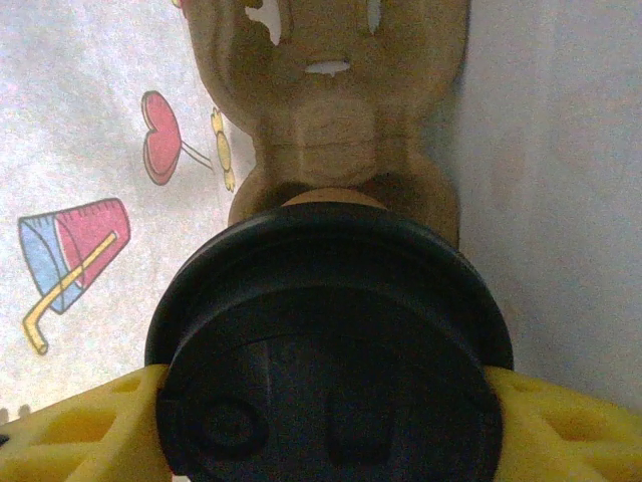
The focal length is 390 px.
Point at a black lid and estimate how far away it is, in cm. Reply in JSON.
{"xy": [326, 333], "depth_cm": 7.4}
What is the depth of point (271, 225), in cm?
8.2
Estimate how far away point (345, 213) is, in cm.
8.2
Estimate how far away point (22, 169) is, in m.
0.081
